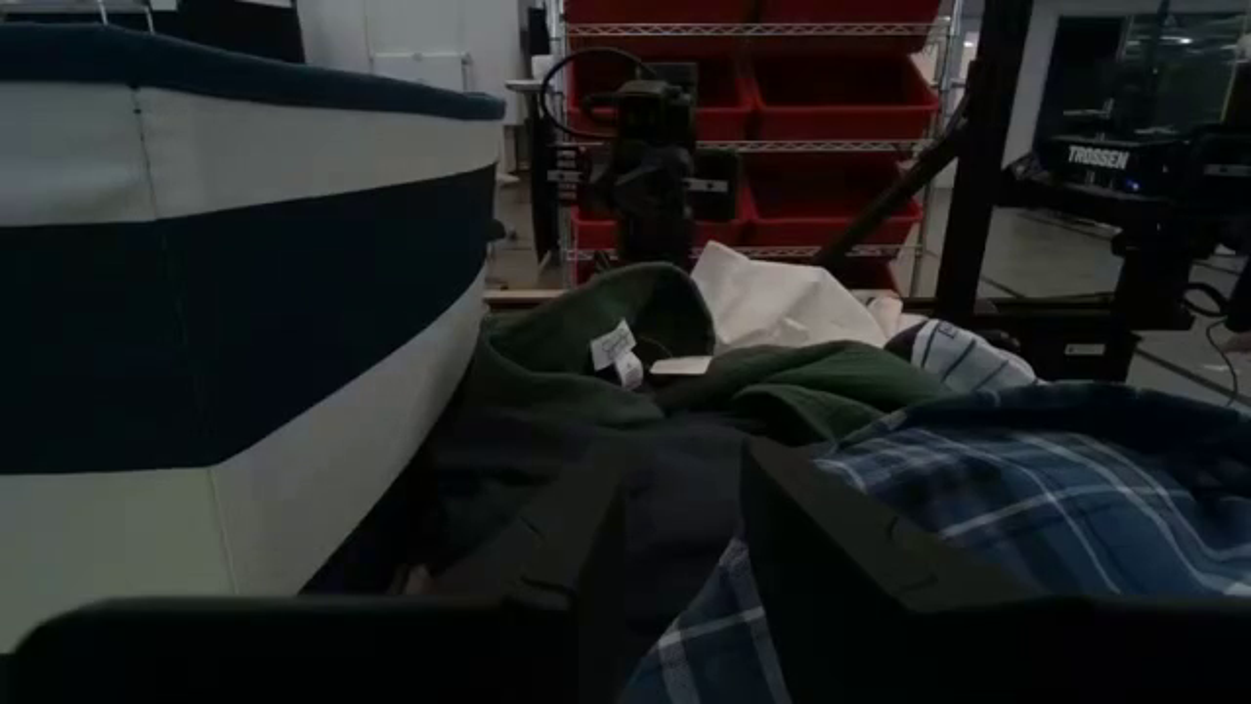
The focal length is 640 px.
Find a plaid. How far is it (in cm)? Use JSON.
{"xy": [1079, 480], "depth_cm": 14.7}
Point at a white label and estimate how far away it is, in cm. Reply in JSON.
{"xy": [628, 364], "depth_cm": 38.3}
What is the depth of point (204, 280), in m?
0.151
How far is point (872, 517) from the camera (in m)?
0.075
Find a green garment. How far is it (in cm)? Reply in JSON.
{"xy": [806, 394], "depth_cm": 33.4}
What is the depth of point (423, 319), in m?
0.276
